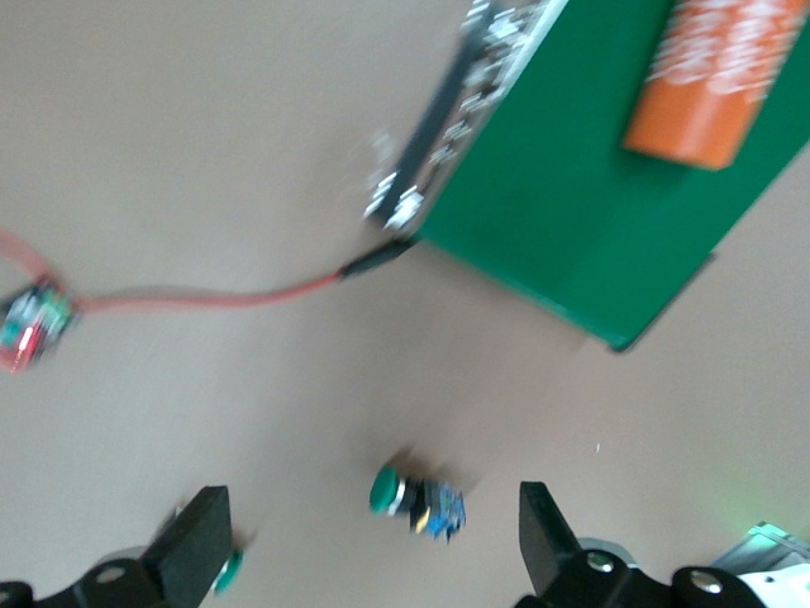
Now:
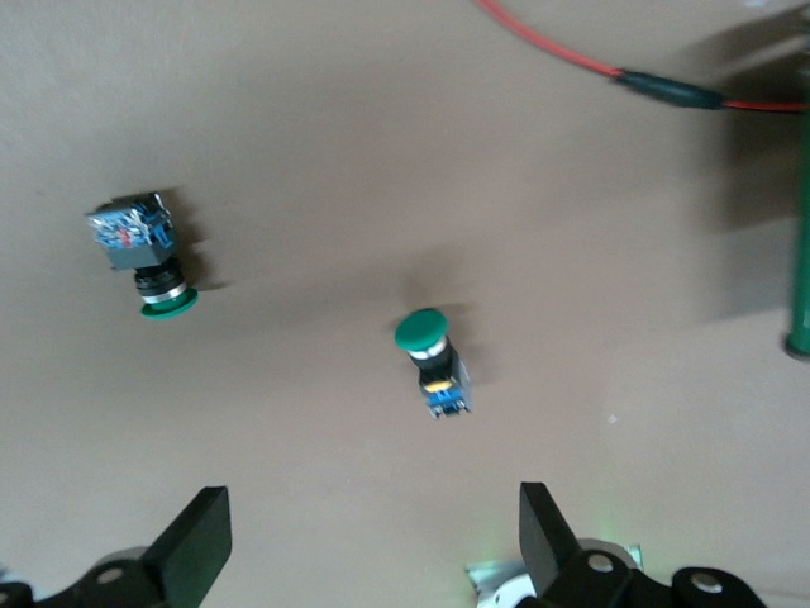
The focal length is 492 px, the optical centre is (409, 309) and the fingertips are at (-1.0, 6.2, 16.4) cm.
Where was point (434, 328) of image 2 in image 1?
[388, 481]
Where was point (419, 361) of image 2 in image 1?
[398, 512]
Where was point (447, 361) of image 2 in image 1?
[417, 497]
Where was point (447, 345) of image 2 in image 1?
[407, 485]
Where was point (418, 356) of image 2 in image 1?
[391, 510]
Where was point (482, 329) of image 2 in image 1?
[433, 454]
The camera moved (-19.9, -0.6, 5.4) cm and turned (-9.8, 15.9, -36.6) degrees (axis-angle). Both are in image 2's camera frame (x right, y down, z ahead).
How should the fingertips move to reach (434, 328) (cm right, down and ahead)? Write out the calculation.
Match in image 1: (388, 481)
Lens distortion: small
With the camera's turn undone = (388, 481) rotated by (9.8, -15.9, 36.6) degrees = (180, 314)
Parallax in x = 180 - 434 = -254 px
Pixels from centre = 180 - 409 = -229 px
Depth = (focal length * move right - pixels from centre * move ahead) / parallax = (492 * (-19.9) - (-229) * 5.4) / (-254) = (-9790.8 - (-1236.6)) / (-254) = -8554.2 / (-254) = 33.7 cm
Right of the camera = (x - centre x) * depth / focal length = (434 - 409) * 33.7 / 492 = 1.7 cm
Down from the camera = (y - centre y) * depth / focal length = (328 - 309) * 33.7 / 492 = 1.3 cm
Offset = (right, down, depth) - fingertips = (1.7, 1.3, 33.7) - (-1.0, 6.2, 16.4) = (2.7, -4.9, 17.3) cm
Between the fingers? no
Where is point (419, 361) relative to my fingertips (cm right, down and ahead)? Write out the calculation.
Match in image 1: (398, 512)
Lens distortion: small
With the camera's turn undone = (398, 512) rotated by (9.8, -15.9, 36.6) degrees = (171, 345)
Parallax in x = 171 - 419 = -248 px
Pixels from centre = 171 - 409 = -238 px
Depth = (focal length * move right - pixels from centre * move ahead) / parallax = (492 * (-19.9) - (-238) * 5.4) / (-248) = (-9790.8 - (-1285.2)) / (-248) = -8505.6 / (-248) = 34.3 cm
Right of the camera = (x - centre x) * depth / focal length = (419 - 409) * 34.3 / 492 = 0.7 cm
Down from the camera = (y - centre y) * depth / focal length = (361 - 309) * 34.3 / 492 = 3.6 cm
Offset = (right, down, depth) - fingertips = (0.7, 3.6, 34.3) - (-1.0, 6.2, 16.4) = (1.7, -2.6, 17.9) cm
Between the fingers? no
